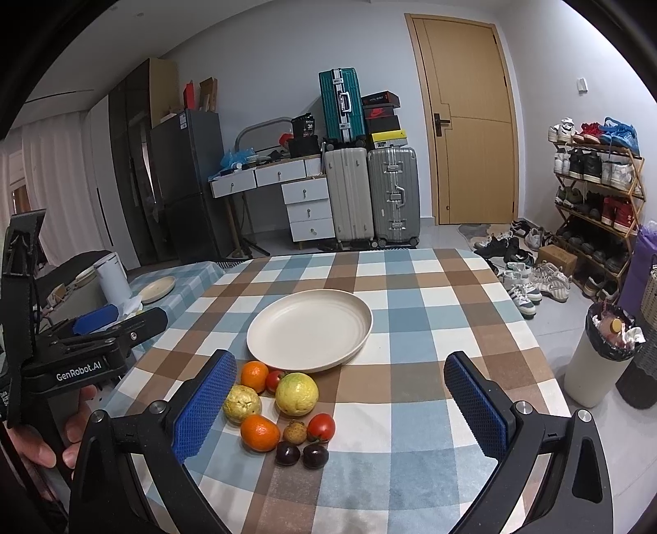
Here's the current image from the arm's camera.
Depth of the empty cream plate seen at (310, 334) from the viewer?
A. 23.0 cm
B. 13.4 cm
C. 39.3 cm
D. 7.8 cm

C

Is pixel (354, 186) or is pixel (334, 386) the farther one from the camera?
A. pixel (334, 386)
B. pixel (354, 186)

B

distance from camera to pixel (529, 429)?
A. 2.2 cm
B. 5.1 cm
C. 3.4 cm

B

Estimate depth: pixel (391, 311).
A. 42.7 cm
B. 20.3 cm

A

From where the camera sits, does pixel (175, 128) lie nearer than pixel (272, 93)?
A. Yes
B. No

A

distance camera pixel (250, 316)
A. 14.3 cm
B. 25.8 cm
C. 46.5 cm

C

